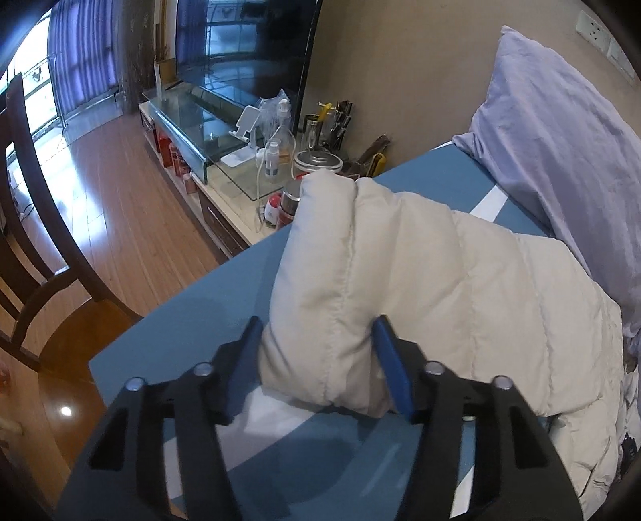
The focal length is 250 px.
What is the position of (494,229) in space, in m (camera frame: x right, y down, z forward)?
(0.168, -0.031, 0.190)

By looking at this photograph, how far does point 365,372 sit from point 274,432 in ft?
0.174

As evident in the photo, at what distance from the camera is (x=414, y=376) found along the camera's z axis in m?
0.072

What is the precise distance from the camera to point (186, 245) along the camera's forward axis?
92.2 cm

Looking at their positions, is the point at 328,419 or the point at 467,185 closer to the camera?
the point at 328,419

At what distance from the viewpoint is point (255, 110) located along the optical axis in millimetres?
533

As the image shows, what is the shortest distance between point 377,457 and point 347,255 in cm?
10.7

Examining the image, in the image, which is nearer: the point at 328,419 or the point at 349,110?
the point at 328,419

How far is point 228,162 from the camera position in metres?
0.616

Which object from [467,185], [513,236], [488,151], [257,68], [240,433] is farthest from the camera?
[257,68]

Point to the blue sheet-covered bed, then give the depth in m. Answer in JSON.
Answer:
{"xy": [192, 320], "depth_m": 0.117}

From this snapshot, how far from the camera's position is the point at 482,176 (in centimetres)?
30.0

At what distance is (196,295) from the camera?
0.125 meters

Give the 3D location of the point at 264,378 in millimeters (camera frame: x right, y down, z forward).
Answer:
(-25, 53, 102)

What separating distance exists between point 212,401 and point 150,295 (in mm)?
948

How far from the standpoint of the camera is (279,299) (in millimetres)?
111

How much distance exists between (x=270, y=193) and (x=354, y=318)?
0.541m

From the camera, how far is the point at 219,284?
132 millimetres
